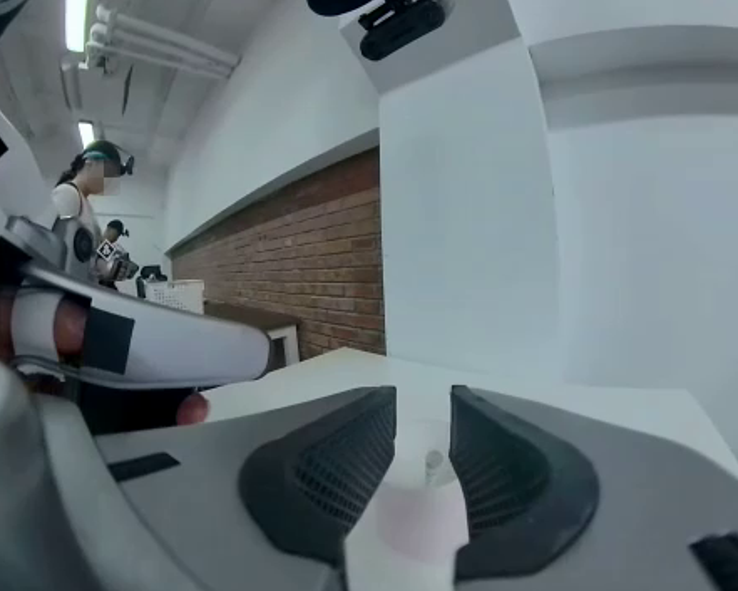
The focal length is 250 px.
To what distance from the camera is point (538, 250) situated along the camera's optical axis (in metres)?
0.37

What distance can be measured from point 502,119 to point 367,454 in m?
0.55

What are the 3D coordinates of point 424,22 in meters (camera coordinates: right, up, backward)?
(0.033, 0.222, -0.133)

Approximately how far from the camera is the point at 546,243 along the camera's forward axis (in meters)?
0.36

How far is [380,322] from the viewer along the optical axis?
2.925 ft

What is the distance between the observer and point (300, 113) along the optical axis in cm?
91.3

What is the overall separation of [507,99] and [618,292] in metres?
0.48

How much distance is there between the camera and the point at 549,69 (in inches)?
13.81

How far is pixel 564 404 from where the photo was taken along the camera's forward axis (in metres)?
0.31

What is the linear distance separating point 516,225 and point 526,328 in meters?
0.19

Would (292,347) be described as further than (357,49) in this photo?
Yes

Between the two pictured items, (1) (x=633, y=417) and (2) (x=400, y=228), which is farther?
(2) (x=400, y=228)

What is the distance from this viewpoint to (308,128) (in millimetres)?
874

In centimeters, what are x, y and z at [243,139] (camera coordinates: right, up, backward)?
(-80.5, 90.7, -133.4)

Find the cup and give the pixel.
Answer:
[414,523]

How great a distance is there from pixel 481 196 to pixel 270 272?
1262 mm

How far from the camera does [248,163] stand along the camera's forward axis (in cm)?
126.6

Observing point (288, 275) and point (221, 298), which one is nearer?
point (288, 275)
